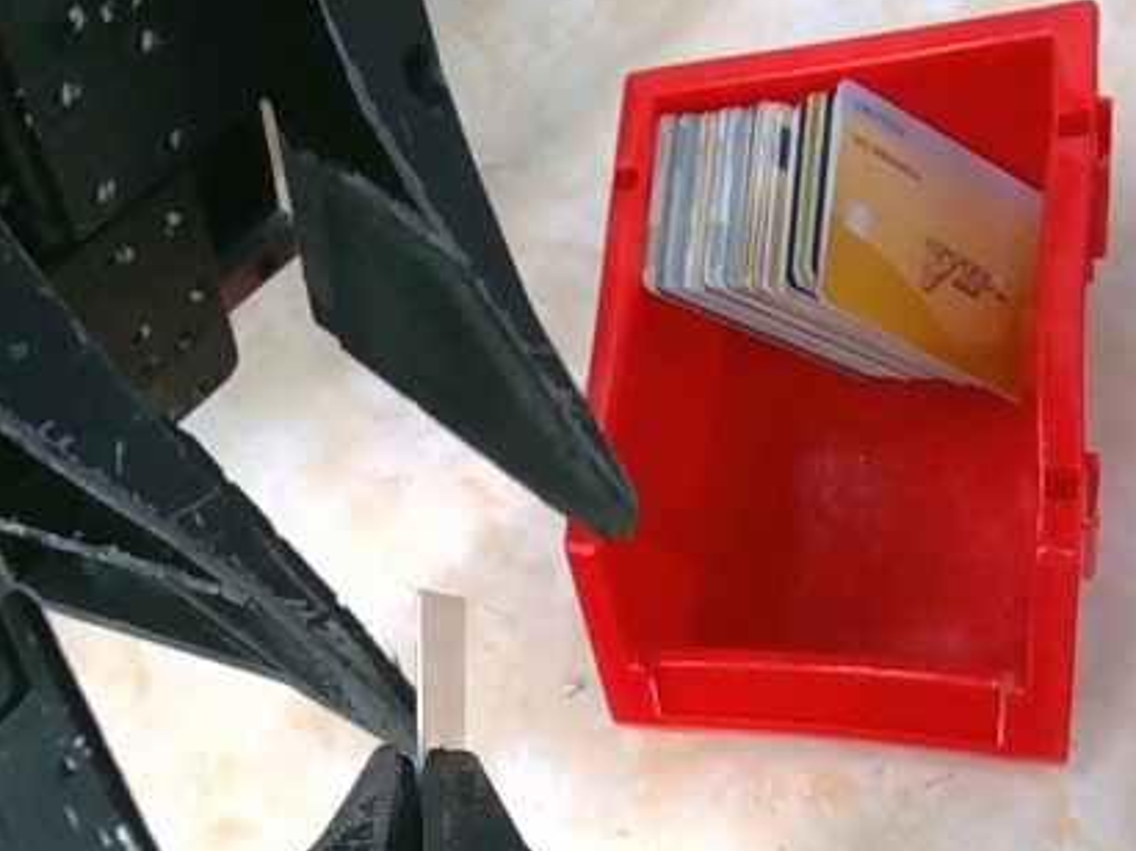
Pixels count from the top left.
In the real world, how wide is the red bin?
A: 118 millimetres
B: 66 millimetres
C: 213 millimetres
A
What depth does the camera see the red bin at?
A: 736 millimetres
B: 357 millimetres
C: 513 millimetres
B
depth of the tan credit card located at (930, 238)
A: 473 millimetres
B: 315 millimetres
B
Longest visible extent of the red bin?
A: 181 millimetres
B: 297 millimetres
C: 487 millimetres
A
